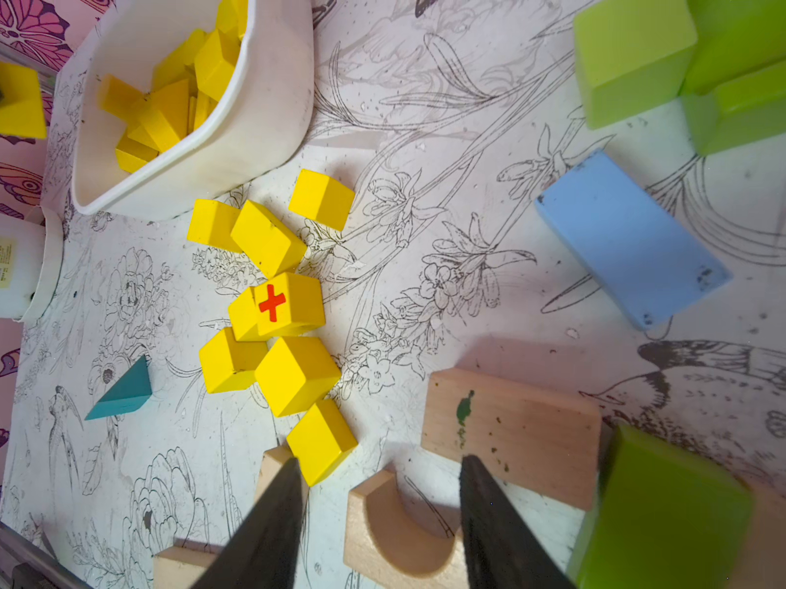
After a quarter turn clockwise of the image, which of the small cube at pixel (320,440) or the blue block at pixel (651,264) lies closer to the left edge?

the small cube

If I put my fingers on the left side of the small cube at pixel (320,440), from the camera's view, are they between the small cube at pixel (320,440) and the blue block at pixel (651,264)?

no

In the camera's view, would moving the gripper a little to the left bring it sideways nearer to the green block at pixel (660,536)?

no

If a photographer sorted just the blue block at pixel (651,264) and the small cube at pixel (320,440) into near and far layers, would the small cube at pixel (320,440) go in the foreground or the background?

the background

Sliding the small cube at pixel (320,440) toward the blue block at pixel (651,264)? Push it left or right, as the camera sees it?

right

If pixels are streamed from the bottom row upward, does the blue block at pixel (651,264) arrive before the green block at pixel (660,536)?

no

